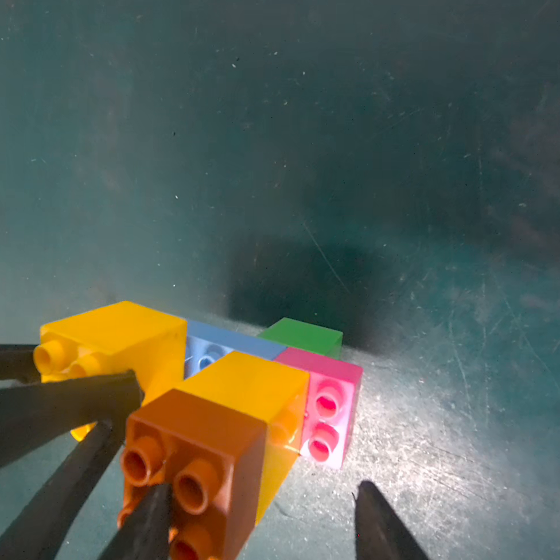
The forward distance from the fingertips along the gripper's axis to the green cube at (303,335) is 0.071 m.
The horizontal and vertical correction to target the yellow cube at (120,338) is 0.042 m to the left and 0.020 m up.
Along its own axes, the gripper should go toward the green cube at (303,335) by 0.020 m to the right and 0.002 m up.
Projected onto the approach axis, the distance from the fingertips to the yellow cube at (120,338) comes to 0.040 m.
